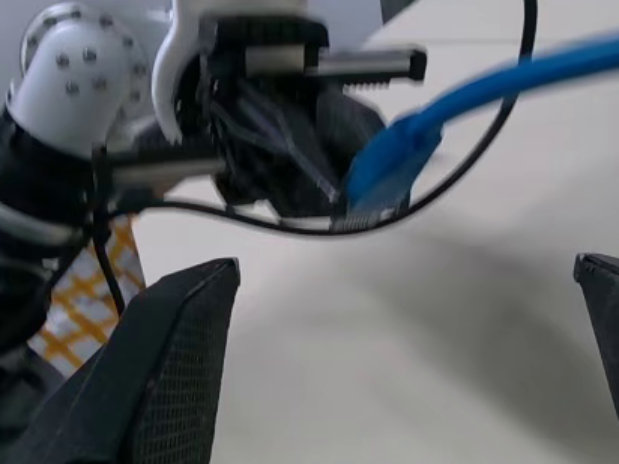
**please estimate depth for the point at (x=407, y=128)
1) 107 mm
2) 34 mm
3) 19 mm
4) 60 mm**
1

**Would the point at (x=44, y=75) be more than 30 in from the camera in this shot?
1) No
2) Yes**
1

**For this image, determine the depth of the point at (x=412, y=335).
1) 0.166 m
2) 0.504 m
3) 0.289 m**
3

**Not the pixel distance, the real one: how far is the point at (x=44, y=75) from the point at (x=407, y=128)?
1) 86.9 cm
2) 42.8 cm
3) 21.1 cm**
3

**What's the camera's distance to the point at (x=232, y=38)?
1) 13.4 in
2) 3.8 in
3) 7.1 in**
3

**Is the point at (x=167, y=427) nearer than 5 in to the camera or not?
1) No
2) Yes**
2

